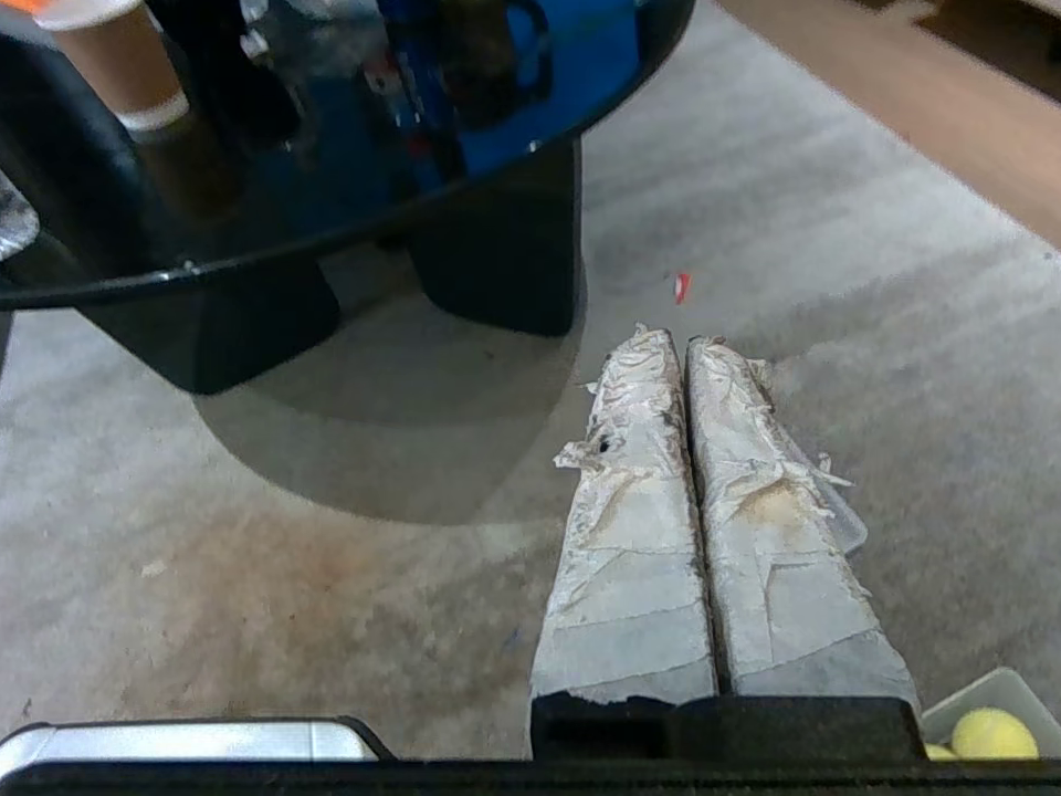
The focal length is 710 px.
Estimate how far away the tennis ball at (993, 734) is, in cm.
56.4
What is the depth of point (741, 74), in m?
1.481
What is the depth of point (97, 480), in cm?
94.8
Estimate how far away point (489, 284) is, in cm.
98.6
